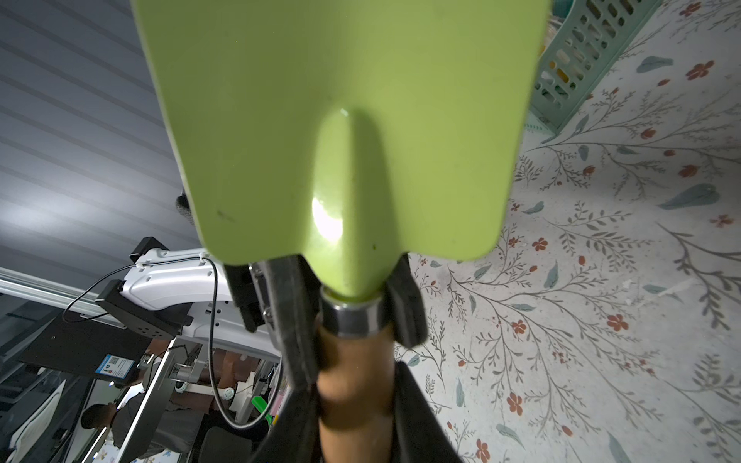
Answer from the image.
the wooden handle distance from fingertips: 3.1 cm.
